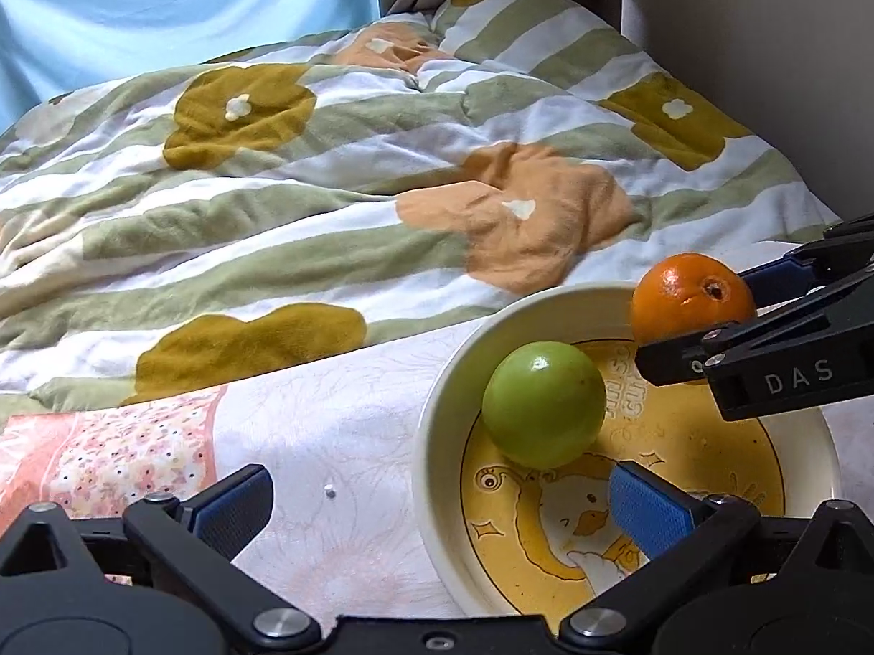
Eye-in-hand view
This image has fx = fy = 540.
Teleop here, how wide is the green apple so I can set the jaws?
2.1 inches
Could you estimate how far the green apple is from the camera?
8.3 inches
